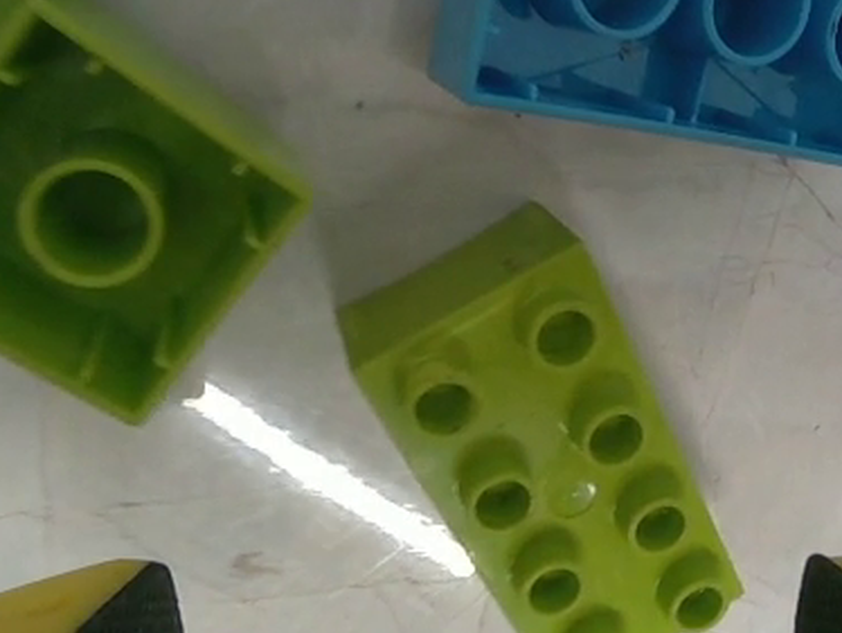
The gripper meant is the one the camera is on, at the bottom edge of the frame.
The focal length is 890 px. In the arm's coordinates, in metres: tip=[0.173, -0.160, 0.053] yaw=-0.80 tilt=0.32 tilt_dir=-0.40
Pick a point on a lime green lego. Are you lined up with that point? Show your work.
Lime green lego: pixel (543, 449)
Going straight down, the gripper lands at: (442, 509)
Gap right in the picture ≈ 0.013 m
Gap up in the picture ≈ 0.005 m
Picture right, in the arm's axes = (cos(yaw), sin(yaw)) = (cos(-0.80), sin(-0.80)) = (0.697, -0.717)
Picture up, in the arm's axes = (-sin(yaw), cos(yaw)) = (0.717, 0.697)
Move = gap right × picture right + gap up × picture up = 0.013 × (0.697, -0.717) + 0.005 × (0.717, 0.697) = (0.013, -0.006) m
Goal = tip + move = (0.173, -0.160) + (0.013, -0.006) = (0.186, -0.166) m
Distance to move = √(0.013² + (-0.006)²) = 0.014 m
Lined up (within 0.02 m)? 0.014 < 0.02, so yes
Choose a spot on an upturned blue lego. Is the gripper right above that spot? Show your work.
Upturned blue lego: pixel (737, 5)
Going straight down, the gripper lands at: (442, 509)
Gap right in the picture ≈ 0.037 m
Gap up in the picture ≈ 0.059 m
Picture right, in the arm's axes = (cos(yaw), sin(yaw)) = (cos(-0.80), sin(-0.80)) = (0.697, -0.717)
Picture up, in the arm's axes = (-sin(yaw), cos(yaw)) = (0.717, 0.697)
Move = gap right × picture right + gap up × picture up = 0.037 × (0.697, -0.717) + 0.059 × (0.717, 0.697) = (0.068, 0.015) m
Goal = tip + move = (0.173, -0.160) + (0.068, 0.015) = (0.241, -0.145) m
Distance to move = √(0.068² + 0.015²) = 0.070 m
Lined up (within 0.02 m)? 0.070 ≥ 0.02, so no
